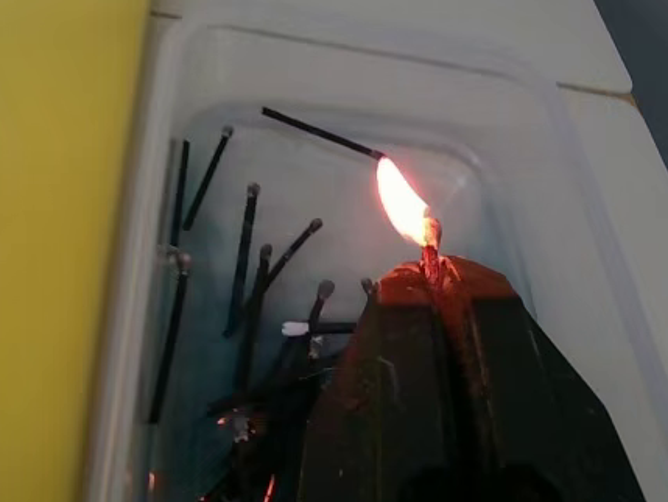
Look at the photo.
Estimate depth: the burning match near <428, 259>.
Roughly 0.089m.

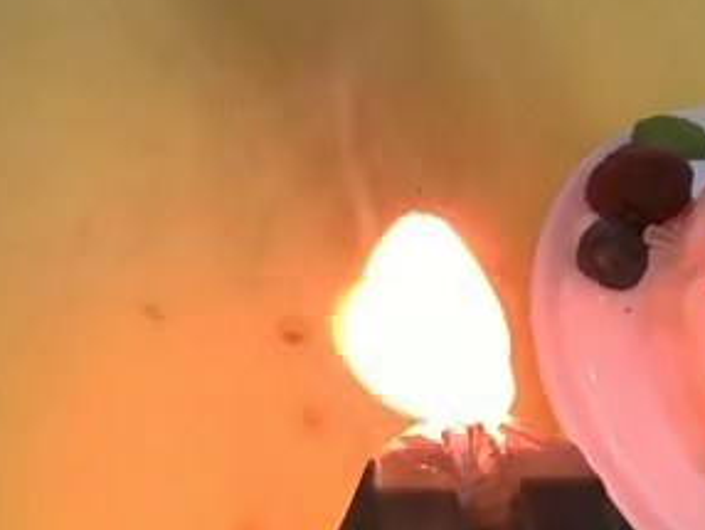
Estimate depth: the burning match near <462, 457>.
Roughly 0.086m.

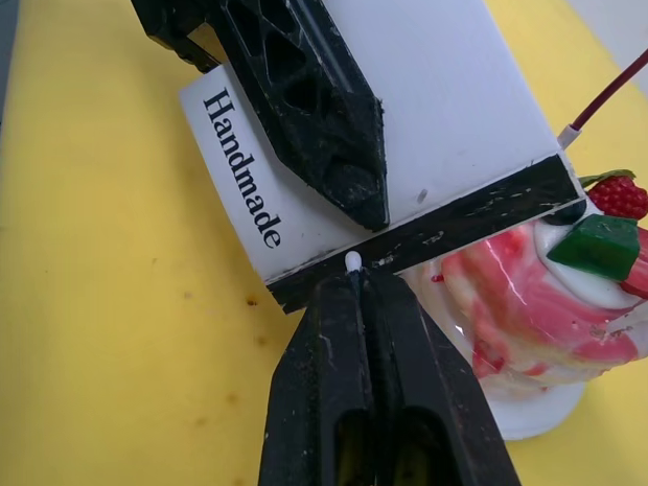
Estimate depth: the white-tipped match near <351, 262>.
Roughly 0.105m.

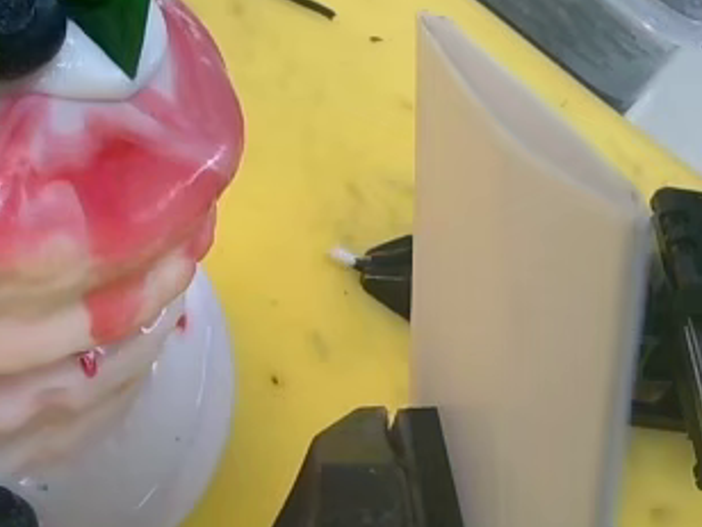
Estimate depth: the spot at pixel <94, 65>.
Roughly 0.104m.

